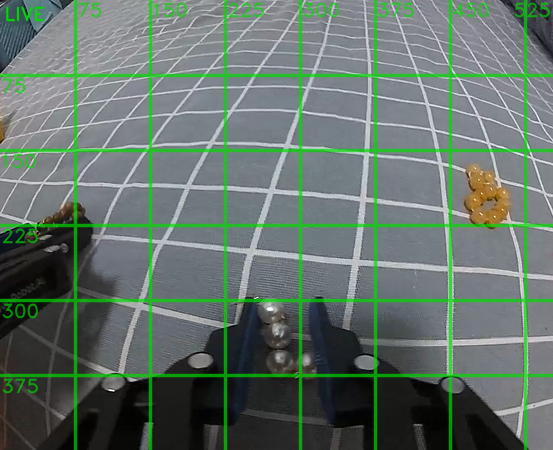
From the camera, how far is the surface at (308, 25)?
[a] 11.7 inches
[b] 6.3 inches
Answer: a
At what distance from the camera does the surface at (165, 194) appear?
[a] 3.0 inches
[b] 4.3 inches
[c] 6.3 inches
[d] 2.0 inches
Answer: c
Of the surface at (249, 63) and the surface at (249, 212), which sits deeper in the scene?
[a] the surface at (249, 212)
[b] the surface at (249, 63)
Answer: b
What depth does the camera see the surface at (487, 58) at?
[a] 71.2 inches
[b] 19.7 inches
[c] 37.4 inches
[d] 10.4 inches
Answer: d
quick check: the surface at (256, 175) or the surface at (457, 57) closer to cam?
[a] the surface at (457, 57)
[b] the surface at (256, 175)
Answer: b
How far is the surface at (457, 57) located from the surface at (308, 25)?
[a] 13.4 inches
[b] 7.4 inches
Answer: b
